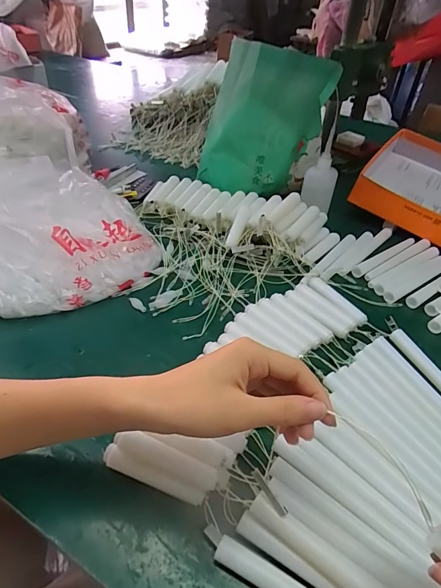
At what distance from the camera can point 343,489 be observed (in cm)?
31.4

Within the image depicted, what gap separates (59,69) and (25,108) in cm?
112.1

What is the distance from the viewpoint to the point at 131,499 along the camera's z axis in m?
0.31

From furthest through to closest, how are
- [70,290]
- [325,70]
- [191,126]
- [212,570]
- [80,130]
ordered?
[191,126]
[80,130]
[325,70]
[70,290]
[212,570]

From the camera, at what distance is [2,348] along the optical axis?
1.449 feet

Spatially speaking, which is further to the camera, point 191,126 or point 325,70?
point 191,126

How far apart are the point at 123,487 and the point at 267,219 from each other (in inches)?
14.82

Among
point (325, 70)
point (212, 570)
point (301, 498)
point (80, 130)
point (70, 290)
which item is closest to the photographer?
point (212, 570)

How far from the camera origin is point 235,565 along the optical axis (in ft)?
0.88

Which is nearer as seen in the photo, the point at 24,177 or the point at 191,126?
the point at 24,177

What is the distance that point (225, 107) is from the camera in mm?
634

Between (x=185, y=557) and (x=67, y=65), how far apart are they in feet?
5.39

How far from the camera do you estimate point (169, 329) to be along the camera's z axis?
461 mm

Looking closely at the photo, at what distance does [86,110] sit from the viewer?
1056 millimetres

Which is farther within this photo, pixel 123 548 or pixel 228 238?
pixel 228 238

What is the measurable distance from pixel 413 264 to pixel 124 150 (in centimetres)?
65.7

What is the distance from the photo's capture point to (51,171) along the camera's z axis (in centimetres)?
55.2

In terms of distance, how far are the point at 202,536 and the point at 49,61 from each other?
1684 millimetres

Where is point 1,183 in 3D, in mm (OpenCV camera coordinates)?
(-306, -154, 528)

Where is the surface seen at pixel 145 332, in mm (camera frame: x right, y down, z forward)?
(-92, 47, 463)

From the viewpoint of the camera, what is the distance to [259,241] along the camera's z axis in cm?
54.8

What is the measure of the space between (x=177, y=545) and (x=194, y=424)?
116 mm

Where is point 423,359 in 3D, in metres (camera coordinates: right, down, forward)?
(0.224, 0.072, 0.418)
